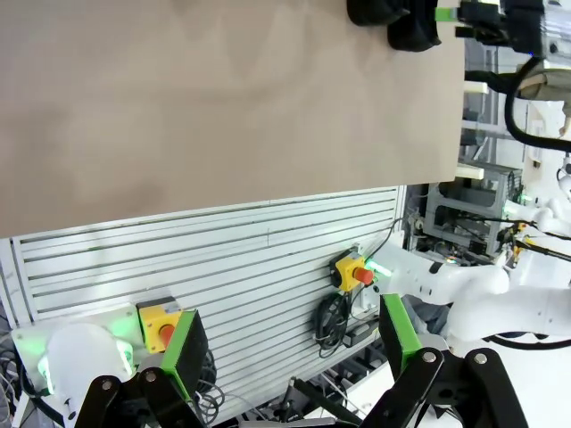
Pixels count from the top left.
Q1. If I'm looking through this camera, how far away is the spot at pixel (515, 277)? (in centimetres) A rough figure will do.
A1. About 213 cm from the camera.

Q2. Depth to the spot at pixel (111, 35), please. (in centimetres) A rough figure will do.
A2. 28 cm from the camera.

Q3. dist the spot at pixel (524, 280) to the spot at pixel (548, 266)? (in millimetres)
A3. It comes to 363 mm.

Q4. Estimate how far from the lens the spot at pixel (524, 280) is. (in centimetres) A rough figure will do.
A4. 206 cm, roughly.

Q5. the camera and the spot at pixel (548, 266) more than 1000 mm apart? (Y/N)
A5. Y

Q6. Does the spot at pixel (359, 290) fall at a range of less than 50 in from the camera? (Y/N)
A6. Y

